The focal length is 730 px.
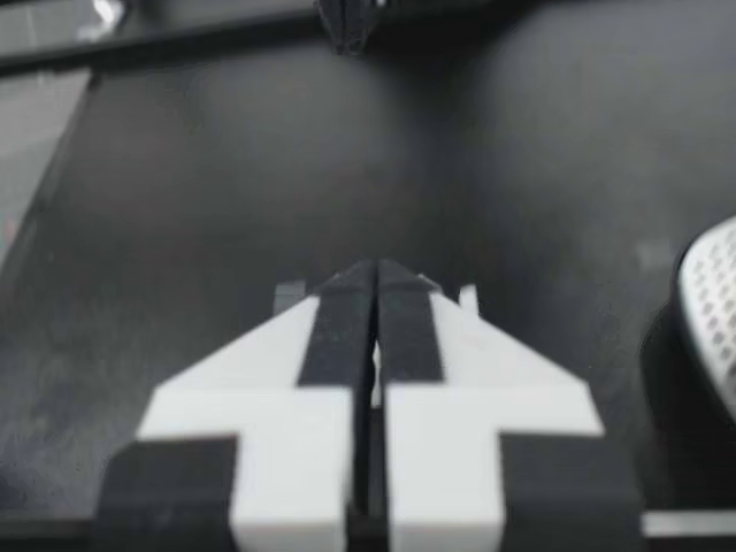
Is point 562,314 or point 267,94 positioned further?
point 267,94

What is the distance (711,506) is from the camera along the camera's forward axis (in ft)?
1.044

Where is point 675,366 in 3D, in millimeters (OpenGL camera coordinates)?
(157, -40, -369)

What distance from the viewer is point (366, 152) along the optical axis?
0.534 m

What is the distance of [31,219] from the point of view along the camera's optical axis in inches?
21.51

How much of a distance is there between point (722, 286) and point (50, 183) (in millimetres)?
482

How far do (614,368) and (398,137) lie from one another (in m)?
0.247

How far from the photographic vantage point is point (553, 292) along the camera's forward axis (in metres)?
0.415

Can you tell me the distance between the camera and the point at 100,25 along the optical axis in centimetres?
77.5

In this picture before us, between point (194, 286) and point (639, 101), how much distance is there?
33.6 cm

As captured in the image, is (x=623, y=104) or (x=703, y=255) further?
(x=623, y=104)

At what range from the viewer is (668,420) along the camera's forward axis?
34.9cm

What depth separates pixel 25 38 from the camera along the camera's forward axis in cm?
77.6

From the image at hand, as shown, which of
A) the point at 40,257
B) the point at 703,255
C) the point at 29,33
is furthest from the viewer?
the point at 29,33

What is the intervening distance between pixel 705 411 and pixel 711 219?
13.6 cm

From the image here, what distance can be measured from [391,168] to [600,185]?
14.2 centimetres

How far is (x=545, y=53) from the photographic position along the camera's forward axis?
1.918 ft

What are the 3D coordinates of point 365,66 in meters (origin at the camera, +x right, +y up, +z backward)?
(0.000, 0.186, -0.618)

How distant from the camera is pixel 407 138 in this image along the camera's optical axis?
0.537 m

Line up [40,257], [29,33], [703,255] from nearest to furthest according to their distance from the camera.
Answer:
1. [703,255]
2. [40,257]
3. [29,33]

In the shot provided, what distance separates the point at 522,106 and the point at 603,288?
0.186m

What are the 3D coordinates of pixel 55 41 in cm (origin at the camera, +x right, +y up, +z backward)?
(-31.9, 25.3, -75.4)

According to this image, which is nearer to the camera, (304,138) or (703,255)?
(703,255)
